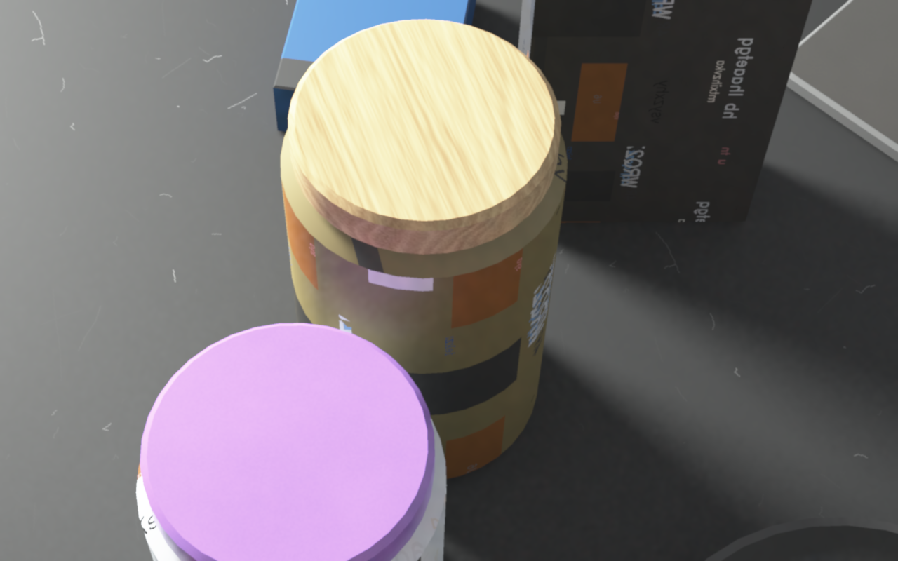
Check which of the jar at (431, 217) and the point at (580, 131) is farther from the camera.
The point at (580, 131).
Check which of the point at (581, 326) and the point at (769, 559) is farther from the camera.
The point at (581, 326).
Check which of the point at (443, 409) and the point at (240, 414) is farther from the camera.
The point at (443, 409).
Check which of the point at (483, 453) and the point at (539, 172) is farther from the camera.
The point at (483, 453).
Any idea how far the point at (581, 326) is from the jar at (431, 217)? Round it.
17 centimeters.
